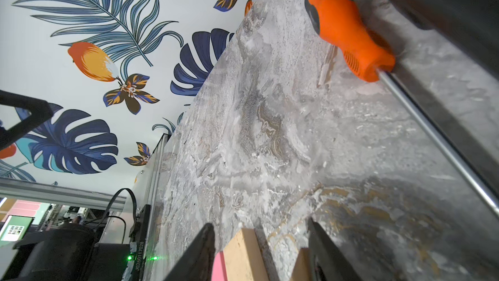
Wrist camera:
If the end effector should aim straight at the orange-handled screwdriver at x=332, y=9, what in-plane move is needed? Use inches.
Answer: Right: 2 inches / up: 4 inches.
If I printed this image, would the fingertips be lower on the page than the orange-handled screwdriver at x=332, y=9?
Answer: Yes.
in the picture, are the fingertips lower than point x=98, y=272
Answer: No.
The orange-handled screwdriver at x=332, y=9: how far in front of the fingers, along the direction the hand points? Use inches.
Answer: ~4 inches.
